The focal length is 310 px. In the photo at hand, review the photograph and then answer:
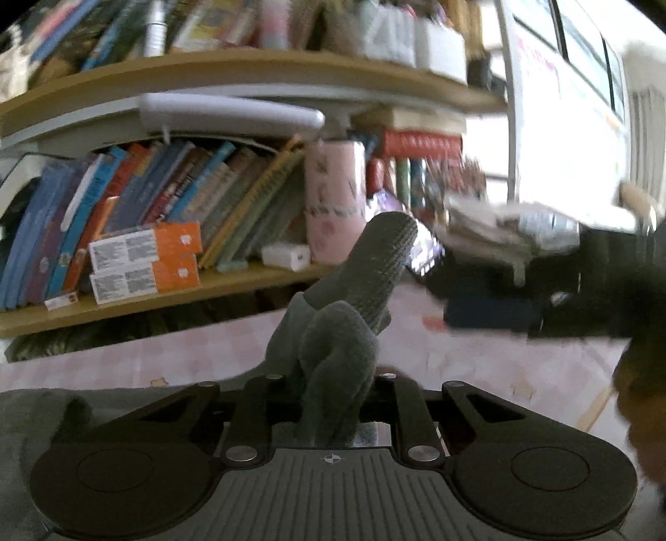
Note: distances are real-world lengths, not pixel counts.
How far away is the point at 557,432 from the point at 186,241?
38.4 centimetres

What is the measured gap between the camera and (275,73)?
351 mm

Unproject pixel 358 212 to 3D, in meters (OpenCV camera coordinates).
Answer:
(0.033, -0.100, 0.406)

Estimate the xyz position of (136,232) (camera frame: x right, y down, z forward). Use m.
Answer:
(-0.233, -0.066, 0.313)

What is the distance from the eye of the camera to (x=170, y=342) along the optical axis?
0.32 meters

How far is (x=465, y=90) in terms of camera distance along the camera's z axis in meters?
0.43

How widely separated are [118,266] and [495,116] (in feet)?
2.39

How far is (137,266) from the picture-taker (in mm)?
323

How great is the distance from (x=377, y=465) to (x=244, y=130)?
40.1cm

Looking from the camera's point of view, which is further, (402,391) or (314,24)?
(314,24)

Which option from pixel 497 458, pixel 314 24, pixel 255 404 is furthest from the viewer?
pixel 314 24

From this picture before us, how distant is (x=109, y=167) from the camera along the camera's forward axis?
31.3 centimetres

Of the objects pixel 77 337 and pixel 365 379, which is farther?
pixel 77 337

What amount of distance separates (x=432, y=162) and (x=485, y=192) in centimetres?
13.8

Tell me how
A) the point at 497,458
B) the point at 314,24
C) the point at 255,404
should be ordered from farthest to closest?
the point at 314,24 → the point at 255,404 → the point at 497,458

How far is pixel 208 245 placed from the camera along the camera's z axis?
40.6 centimetres

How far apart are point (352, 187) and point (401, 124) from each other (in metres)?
0.20

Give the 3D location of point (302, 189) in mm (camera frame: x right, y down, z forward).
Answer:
(-45, -146, 444)

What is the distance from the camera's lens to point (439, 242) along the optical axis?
1.543 feet

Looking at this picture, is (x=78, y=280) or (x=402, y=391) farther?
(x=78, y=280)

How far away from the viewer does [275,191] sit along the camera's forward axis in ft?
1.41

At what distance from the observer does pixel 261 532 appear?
0.04 m

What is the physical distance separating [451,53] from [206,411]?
558mm
